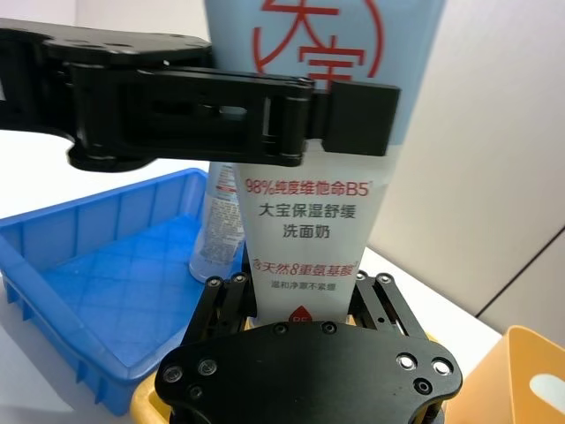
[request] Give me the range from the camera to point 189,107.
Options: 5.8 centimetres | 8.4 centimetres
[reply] 8.4 centimetres
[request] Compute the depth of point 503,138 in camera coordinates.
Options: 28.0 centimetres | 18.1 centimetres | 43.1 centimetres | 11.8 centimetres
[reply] 43.1 centimetres
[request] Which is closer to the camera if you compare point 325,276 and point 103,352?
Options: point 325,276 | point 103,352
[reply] point 325,276
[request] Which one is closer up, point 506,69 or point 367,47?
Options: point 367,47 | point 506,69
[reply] point 367,47
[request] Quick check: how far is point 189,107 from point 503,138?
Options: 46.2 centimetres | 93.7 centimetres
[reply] 46.2 centimetres
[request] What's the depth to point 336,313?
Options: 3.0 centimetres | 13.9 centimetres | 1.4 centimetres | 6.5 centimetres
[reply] 13.9 centimetres
